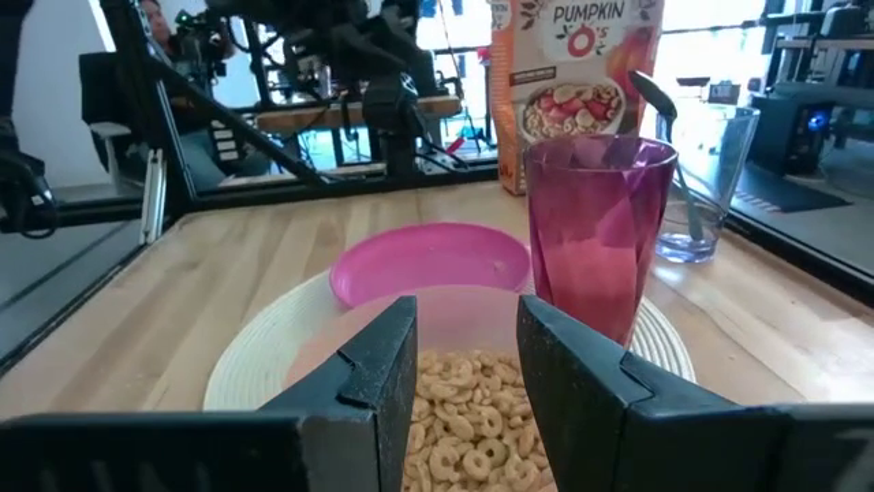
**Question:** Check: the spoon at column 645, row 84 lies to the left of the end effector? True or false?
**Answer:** false

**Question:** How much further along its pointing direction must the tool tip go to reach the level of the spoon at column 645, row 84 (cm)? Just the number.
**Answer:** 32.4

